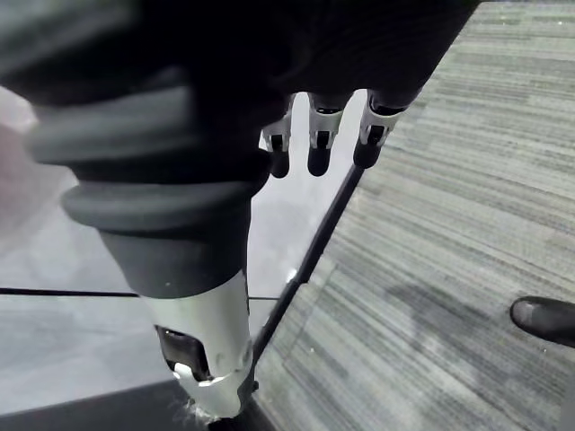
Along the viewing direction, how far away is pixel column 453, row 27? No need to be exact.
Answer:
6 centimeters, roughly.
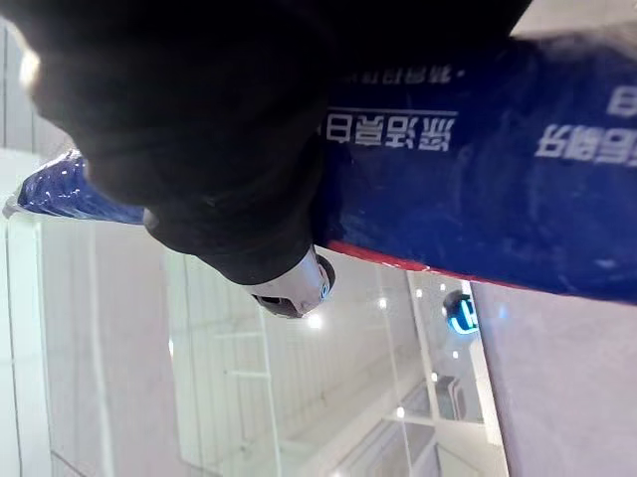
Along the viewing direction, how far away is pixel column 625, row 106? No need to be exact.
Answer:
5 centimeters, roughly.
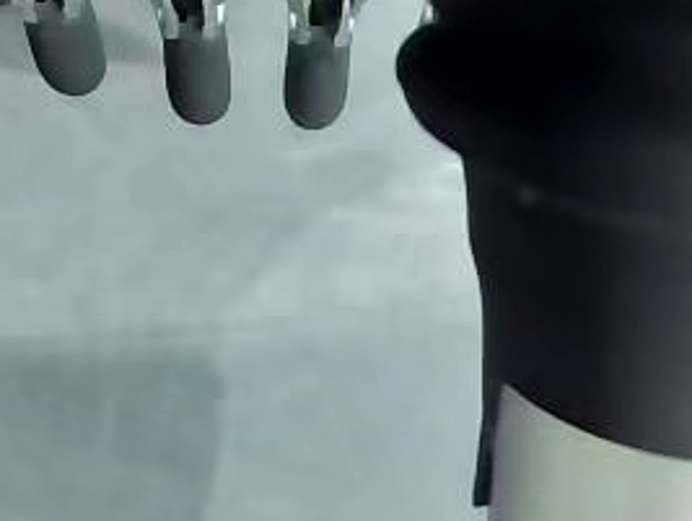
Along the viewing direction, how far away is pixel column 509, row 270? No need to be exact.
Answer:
6 centimeters, roughly.
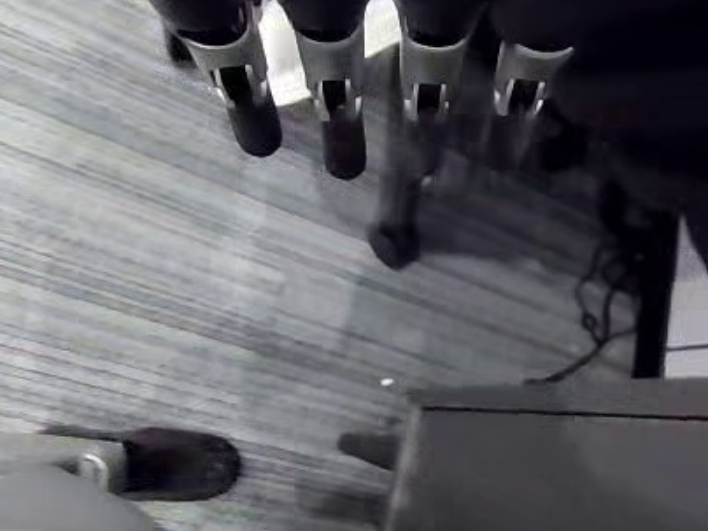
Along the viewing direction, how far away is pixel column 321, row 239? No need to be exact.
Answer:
67 centimeters, roughly.
